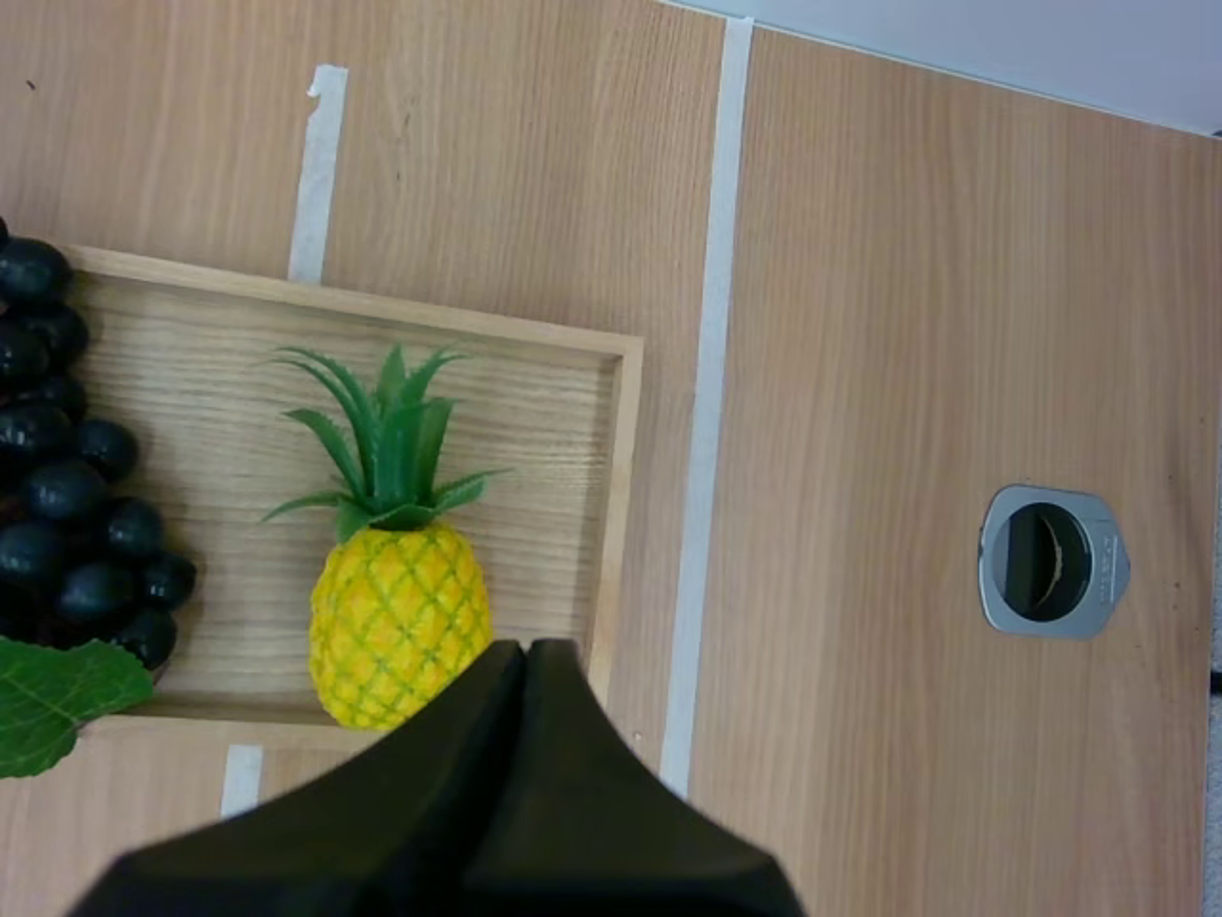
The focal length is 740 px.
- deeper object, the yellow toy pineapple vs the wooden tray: the wooden tray
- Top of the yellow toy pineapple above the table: 7 centimetres
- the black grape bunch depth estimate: 22 centimetres
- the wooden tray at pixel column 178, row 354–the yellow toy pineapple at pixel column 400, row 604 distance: 13 centimetres
